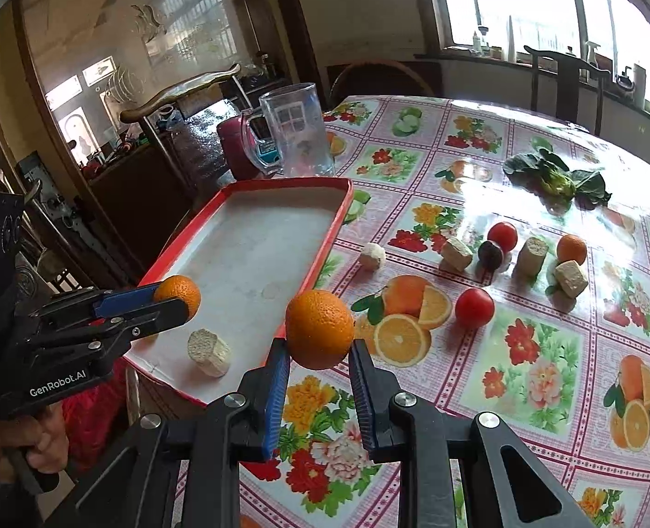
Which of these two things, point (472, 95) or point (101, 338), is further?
point (472, 95)

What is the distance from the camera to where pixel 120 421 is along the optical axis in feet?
1.402

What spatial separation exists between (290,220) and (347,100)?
1.220 ft

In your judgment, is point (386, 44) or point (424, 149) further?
point (386, 44)

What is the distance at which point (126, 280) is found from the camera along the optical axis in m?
1.073

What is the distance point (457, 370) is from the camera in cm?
18.3

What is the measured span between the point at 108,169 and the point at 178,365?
42.86 inches

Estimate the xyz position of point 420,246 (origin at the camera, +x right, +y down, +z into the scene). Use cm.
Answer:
(9.8, -1.9, 28.1)

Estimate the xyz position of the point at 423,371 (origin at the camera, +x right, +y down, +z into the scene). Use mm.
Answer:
(73, 79, 189)

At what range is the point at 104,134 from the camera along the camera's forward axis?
36.85 inches

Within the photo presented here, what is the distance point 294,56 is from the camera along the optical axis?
1455 mm

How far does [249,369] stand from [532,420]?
228 millimetres

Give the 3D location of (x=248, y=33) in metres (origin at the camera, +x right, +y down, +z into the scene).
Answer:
(-0.442, -1.385, 1.233)

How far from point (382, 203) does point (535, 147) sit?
0.989 feet

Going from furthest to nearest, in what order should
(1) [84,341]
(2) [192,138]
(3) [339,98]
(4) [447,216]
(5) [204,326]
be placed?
(3) [339,98], (2) [192,138], (4) [447,216], (5) [204,326], (1) [84,341]

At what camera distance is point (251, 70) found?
1.226m

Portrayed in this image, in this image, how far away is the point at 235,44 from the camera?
4.062 ft

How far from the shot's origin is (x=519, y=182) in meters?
0.320

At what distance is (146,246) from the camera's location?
1.110 m

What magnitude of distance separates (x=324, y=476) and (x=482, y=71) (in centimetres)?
171.5

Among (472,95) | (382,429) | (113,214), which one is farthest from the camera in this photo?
(472,95)

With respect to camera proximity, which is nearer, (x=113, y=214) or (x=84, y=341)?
(x=84, y=341)

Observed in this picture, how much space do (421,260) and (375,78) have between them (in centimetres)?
171.0
